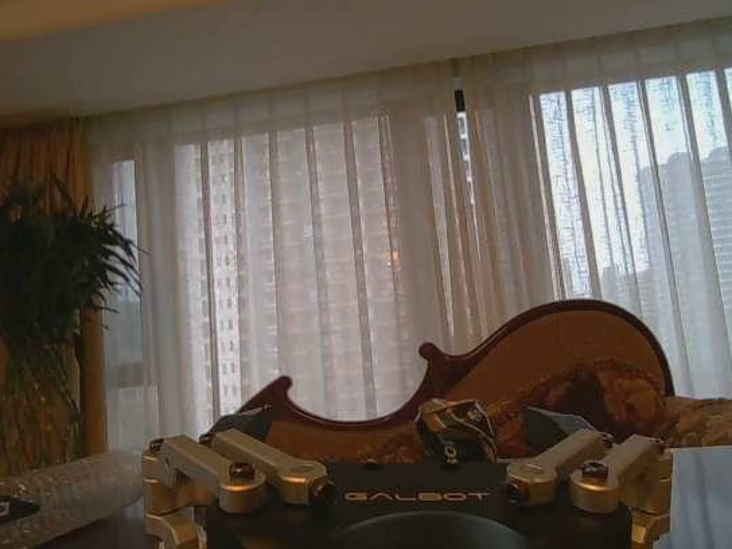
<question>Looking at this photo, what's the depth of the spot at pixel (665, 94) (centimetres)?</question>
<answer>~246.6 centimetres</answer>
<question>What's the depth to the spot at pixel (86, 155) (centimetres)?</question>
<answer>~274.8 centimetres</answer>
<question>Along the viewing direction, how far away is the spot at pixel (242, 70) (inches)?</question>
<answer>~91.4 inches</answer>
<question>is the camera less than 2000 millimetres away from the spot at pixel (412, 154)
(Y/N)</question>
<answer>N</answer>
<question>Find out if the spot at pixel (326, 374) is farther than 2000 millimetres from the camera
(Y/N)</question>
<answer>Y</answer>
